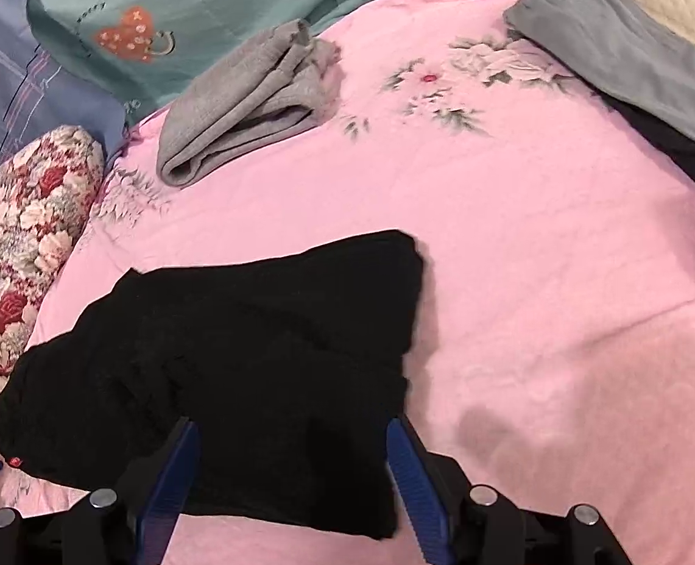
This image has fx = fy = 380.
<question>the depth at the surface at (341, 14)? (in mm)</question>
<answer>Estimated at 502 millimetres.</answer>
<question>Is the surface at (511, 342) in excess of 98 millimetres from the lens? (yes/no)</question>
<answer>yes</answer>
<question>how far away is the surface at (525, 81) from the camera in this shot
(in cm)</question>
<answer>It's 30.8 centimetres away.</answer>
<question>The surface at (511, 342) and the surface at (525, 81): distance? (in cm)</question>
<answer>28.3 centimetres or so.</answer>
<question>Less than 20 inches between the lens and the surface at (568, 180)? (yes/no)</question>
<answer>yes</answer>
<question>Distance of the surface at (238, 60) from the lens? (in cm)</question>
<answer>That's 42.2 centimetres.</answer>
